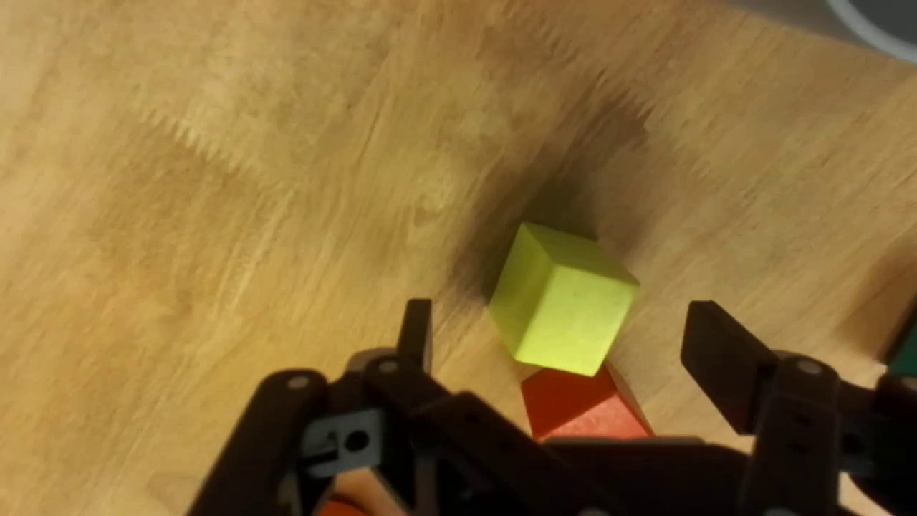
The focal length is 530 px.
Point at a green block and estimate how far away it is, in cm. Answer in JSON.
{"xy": [564, 292], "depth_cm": 14.6}
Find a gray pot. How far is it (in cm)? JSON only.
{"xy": [867, 22], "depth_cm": 9.4}
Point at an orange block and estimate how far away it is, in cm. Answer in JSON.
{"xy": [577, 405], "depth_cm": 17.5}
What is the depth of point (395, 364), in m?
0.117
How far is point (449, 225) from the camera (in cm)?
16.9
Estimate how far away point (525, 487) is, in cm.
7.5
